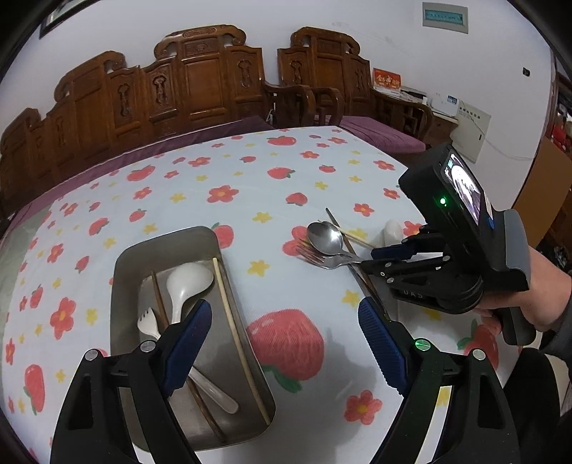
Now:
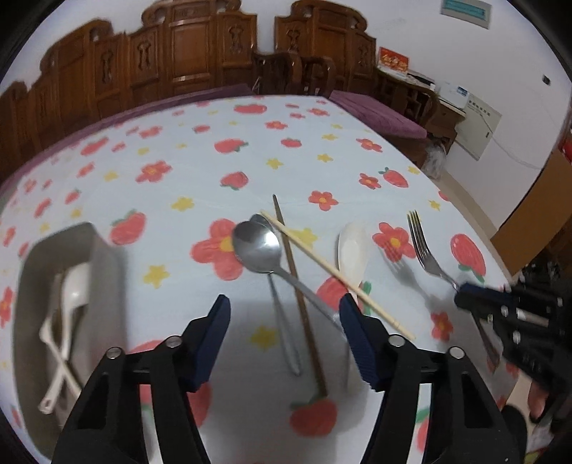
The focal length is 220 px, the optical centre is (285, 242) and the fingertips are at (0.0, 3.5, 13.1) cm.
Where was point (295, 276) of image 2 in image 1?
[359, 258]
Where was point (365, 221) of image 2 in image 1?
[396, 221]
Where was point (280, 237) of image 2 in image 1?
[341, 235]
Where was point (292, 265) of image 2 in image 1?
[355, 252]
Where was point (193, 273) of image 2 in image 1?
[290, 263]
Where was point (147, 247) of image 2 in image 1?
[242, 249]
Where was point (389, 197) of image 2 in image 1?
[407, 203]
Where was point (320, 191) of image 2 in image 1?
[360, 203]
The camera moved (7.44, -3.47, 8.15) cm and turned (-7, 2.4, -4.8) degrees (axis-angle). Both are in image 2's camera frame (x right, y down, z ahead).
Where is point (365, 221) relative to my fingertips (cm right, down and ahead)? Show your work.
Match in image 1: (396, 221)
Lens distortion: too large to triangulate
Depth by eye ≈ 24.5 cm
Right of the camera ≈ 9.4 cm
Down from the camera ≈ -2.6 cm
Offset = (right, down, depth) - fingertips = (9.4, -2.6, 24.5) - (0.0, 3.5, 13.1) = (9.4, -6.1, 11.4) cm
Between the fingers? no
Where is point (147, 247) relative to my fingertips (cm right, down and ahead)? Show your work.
Match in image 1: (242, 249)
Lens distortion: too large to triangulate
Depth by eye ≈ 19.1 cm
Right of the camera ≈ -14.0 cm
Down from the camera ≈ 0.5 cm
Offset = (right, down, depth) - fingertips = (-14.0, 0.5, 19.1) - (0.0, 3.5, 13.1) = (-14.0, -3.0, 6.0) cm
Between the fingers? no
